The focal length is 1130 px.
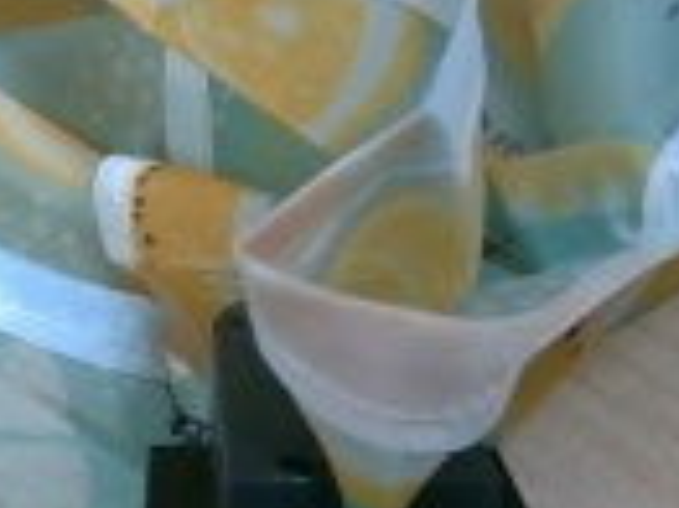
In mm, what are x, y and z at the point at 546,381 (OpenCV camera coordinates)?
(25, 16, 142)

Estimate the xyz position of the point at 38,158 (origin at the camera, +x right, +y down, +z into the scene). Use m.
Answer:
(-0.038, -0.012, 0.140)

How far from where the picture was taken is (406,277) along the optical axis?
0.10 metres

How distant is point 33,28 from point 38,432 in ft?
0.20

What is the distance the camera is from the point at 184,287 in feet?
0.41

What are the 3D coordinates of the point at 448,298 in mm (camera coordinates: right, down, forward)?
(9, 4, 102)

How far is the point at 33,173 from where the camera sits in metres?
0.14

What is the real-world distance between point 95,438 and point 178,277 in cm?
2.0

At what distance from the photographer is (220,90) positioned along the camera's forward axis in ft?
0.47

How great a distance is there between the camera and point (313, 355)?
3.41 inches

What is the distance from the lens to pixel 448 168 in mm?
105

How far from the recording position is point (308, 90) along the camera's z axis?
0.448 feet

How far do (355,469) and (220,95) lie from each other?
7.3 centimetres

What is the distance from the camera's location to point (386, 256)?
0.10m

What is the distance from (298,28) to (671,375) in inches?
2.52

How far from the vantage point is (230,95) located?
0.14 metres

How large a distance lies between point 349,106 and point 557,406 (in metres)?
0.05
